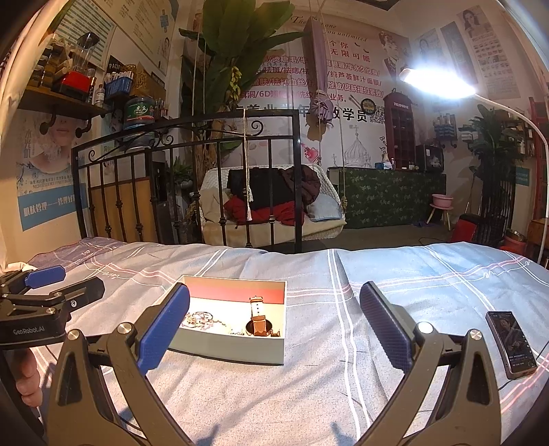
The estimated depth of point x=125, y=250 from the camera is 56.3 cm.
From where the picture was taken, point x=376, y=316 is about 8.4 cm away.
Point x=126, y=326 has a depth from the camera of 6.1 cm.
Along the optical axis, point x=197, y=155 is offset behind point x=195, y=116 by 123.9 cm.
Straight-line distance, point x=376, y=316 to point x=195, y=116: 94.7 cm.
In this photo, of point x=321, y=83 and point x=280, y=355, the more distant one is point x=321, y=83.
